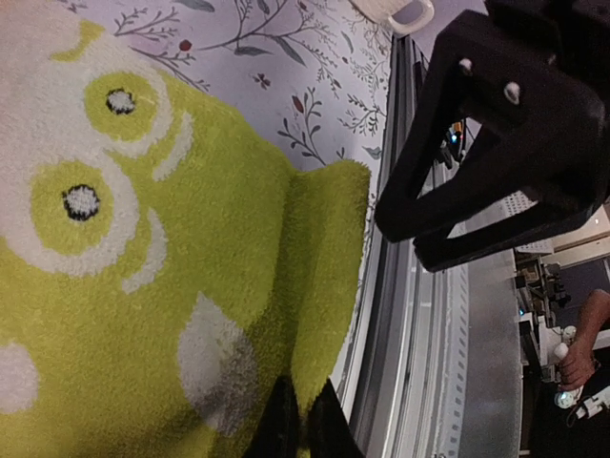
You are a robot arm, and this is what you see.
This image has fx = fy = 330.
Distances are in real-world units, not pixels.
As the crow flies, the spot at pixel (488, 63) to the spot at pixel (509, 185) is 4.0 centimetres.
The segment joining the spot at pixel (512, 342) and the spot at pixel (221, 161) has a length of 56.9 centimetres.
The z-distance from the camera to the spot at pixel (509, 185) is 7.9 centimetres.
The distance between the camera and the spot at pixel (197, 167) comes out to 9.9 centimetres.
From the viewpoint of this photo, the spot at pixel (512, 342) is 45.5 centimetres away.
The estimated depth of the spot at pixel (456, 213) from the camera is 9.1 centimetres.
The spot at pixel (221, 161) is at a depth of 10.5 centimetres.
Relative to the camera, the spot at pixel (357, 427) sits at a depth of 15.9 centimetres.
